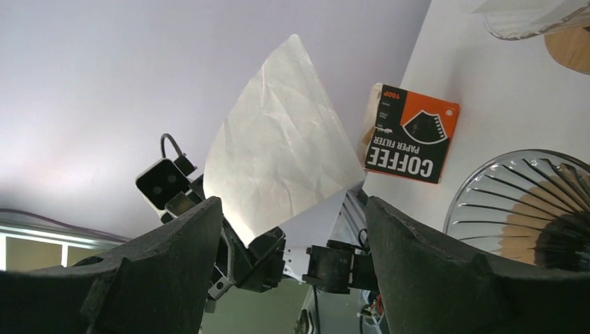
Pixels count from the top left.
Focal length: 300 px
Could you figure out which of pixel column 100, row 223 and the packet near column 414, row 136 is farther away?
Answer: pixel column 100, row 223
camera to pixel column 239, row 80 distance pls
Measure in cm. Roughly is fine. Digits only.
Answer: 72
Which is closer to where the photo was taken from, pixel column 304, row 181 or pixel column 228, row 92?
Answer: pixel column 304, row 181
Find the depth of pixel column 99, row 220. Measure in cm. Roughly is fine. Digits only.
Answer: 79
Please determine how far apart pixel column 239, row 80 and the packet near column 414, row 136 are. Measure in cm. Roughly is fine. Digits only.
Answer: 44
